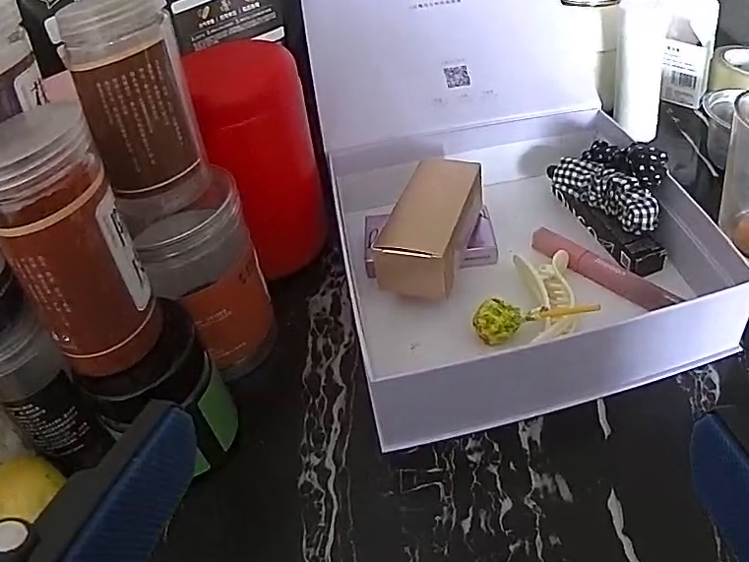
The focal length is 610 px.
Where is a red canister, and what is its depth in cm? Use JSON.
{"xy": [254, 156], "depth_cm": 35.6}
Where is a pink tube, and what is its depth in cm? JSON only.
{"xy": [608, 267], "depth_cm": 38.1}
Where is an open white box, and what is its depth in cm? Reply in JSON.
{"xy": [554, 368], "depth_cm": 29.5}
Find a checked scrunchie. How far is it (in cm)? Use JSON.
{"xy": [613, 181], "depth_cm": 39.2}
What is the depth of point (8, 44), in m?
0.219
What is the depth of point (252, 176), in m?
0.361
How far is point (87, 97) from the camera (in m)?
0.256
